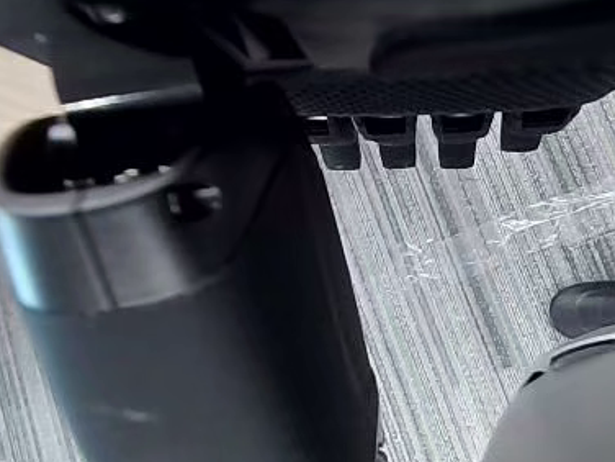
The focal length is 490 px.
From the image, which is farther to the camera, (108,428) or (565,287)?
(565,287)

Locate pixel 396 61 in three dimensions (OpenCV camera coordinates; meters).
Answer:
(0.011, -0.021, 0.059)

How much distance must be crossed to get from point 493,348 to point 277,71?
22.68 inches

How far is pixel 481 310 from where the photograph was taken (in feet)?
1.892

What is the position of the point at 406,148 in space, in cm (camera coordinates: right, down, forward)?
(2.5, -2.1, 12.1)

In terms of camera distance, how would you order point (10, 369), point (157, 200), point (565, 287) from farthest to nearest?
1. point (10, 369)
2. point (565, 287)
3. point (157, 200)

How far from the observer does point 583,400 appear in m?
0.145

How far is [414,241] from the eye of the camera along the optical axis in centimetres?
62.5

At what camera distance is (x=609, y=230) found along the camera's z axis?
50.6cm

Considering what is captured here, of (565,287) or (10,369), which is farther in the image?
(10,369)

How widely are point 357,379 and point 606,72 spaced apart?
57 mm

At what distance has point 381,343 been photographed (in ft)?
2.105

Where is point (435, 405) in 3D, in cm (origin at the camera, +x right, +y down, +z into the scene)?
(16.0, 21.9, 60.1)

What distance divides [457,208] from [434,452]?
12.08 inches

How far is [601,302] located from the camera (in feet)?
1.511

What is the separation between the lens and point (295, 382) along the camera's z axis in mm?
64

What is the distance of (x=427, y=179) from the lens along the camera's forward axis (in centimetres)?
61.9

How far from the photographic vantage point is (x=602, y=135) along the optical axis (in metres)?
0.513

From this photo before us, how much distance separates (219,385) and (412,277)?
1.921ft

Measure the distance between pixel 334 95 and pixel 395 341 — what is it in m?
0.592

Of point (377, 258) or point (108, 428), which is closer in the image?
point (108, 428)

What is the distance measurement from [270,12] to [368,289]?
24.24 inches

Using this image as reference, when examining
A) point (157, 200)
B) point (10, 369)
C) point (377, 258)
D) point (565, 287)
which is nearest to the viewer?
point (157, 200)
